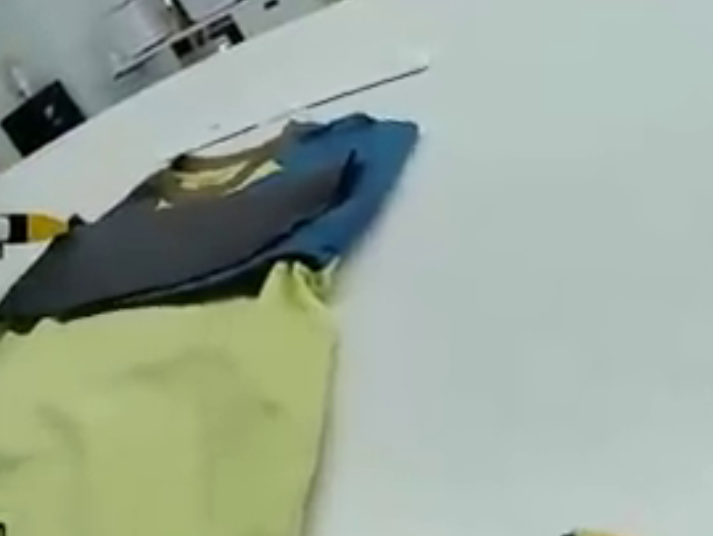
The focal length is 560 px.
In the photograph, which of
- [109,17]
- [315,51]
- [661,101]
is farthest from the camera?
[109,17]

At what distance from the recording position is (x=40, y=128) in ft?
8.007

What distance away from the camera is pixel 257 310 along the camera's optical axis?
24.4 centimetres

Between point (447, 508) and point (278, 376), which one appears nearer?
point (447, 508)

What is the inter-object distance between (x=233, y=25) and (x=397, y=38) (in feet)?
6.433

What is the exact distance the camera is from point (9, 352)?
1.095 ft

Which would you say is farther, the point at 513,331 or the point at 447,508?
the point at 513,331

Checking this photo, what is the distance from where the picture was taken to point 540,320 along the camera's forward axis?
0.187 m

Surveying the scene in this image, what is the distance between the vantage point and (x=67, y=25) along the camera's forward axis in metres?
2.479

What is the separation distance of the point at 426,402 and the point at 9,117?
2.968 metres

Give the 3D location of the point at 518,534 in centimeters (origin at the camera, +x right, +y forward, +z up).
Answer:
(4.4, 13.0, -6.9)

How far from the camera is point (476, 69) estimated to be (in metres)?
0.405

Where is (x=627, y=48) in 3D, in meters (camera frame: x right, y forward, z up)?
(0.192, 0.334, 0.149)

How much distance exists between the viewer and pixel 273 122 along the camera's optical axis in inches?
19.72

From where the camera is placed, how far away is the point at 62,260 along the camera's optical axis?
423mm

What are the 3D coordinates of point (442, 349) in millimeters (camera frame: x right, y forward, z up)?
(31, 195, -29)

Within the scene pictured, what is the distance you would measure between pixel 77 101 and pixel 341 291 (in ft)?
9.349

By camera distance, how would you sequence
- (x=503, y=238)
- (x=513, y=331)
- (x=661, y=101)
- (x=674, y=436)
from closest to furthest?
(x=674, y=436), (x=513, y=331), (x=503, y=238), (x=661, y=101)

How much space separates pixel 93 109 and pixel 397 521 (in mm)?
2958

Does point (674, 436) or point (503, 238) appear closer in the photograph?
point (674, 436)

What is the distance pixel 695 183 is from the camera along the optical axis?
0.672 ft

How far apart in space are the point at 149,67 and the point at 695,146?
3.104 m

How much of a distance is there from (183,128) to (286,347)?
52.0 centimetres
